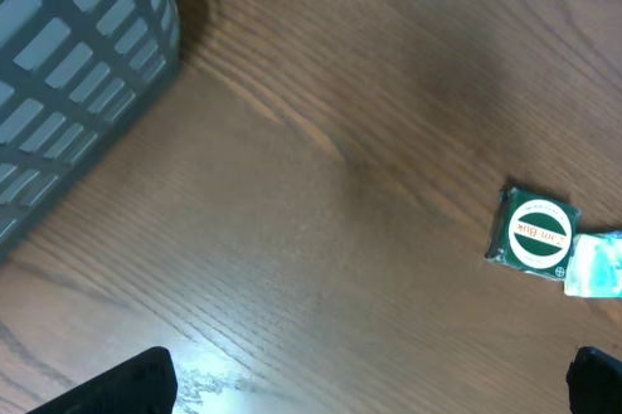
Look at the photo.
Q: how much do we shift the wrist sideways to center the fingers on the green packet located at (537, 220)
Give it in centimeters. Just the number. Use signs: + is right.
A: 14
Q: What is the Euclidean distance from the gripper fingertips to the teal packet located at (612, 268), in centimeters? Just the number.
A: 31
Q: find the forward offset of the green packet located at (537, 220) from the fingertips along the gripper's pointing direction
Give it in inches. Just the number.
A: 9
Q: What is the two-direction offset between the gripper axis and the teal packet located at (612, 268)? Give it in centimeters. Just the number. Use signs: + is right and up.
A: 20, -10
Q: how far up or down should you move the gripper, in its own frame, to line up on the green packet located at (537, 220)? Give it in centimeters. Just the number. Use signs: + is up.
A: -7
